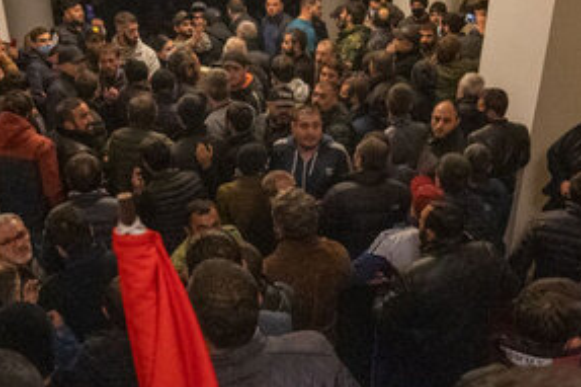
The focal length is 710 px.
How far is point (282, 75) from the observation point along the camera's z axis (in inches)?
252

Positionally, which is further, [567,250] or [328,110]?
[328,110]

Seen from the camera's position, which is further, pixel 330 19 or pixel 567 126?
pixel 330 19

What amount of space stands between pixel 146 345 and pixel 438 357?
1.89 metres

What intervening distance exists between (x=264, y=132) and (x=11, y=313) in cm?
330

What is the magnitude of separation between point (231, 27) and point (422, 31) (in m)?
3.17

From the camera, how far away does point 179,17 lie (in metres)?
8.68

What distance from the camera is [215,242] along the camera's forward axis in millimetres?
2841

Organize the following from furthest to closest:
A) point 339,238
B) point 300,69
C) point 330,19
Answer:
point 330,19 > point 300,69 > point 339,238

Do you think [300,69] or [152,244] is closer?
[152,244]

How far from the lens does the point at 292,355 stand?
2195 millimetres

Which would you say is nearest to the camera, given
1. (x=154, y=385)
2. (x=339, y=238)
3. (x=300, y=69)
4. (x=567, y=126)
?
(x=154, y=385)

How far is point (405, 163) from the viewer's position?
16.3 ft

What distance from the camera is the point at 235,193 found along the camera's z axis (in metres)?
4.10

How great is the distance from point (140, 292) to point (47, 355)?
3.17ft

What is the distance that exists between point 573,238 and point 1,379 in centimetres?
286

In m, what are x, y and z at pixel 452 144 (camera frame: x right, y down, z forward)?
(1.13, -0.33, 4.90)

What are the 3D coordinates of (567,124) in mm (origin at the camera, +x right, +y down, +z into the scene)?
(2079, -515, 5206)

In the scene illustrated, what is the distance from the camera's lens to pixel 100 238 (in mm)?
3881

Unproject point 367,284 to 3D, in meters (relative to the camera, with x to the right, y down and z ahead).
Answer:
(0.40, 0.47, 3.62)

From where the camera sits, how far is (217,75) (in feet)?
17.6

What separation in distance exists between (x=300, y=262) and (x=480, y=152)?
1334 mm

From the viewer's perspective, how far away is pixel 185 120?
4807 millimetres
